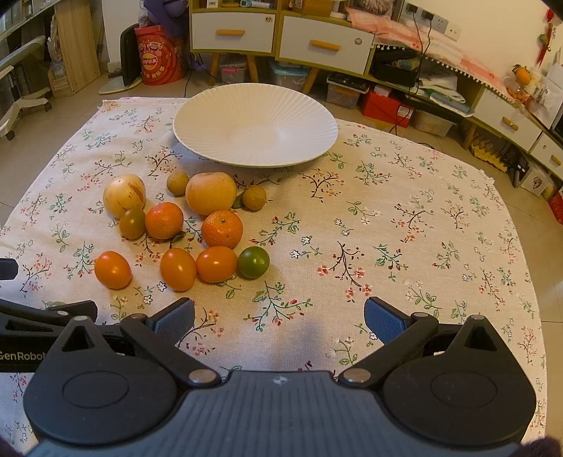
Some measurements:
For the white ribbed plate located at (x=211, y=116) to reach the green tomato located at (x=253, y=262), which vertical direction in the image does it need to move?
down
Against the red tin located at (x=158, y=58), is the green tomato located at (x=253, y=262) farther from or nearer to the camera? Reply farther or closer.
closer
Against the white ribbed plate located at (x=211, y=116) as a reference, what is the depth of the green tomato located at (x=253, y=262) relative to the camera? Answer farther or closer.
closer
Within the camera frame, is the red tin located at (x=158, y=58) situated up or down from the green tomato located at (x=253, y=262)?
up
Is the measured width of the green tomato located at (x=253, y=262) above 0.5 inches? True or false?
true
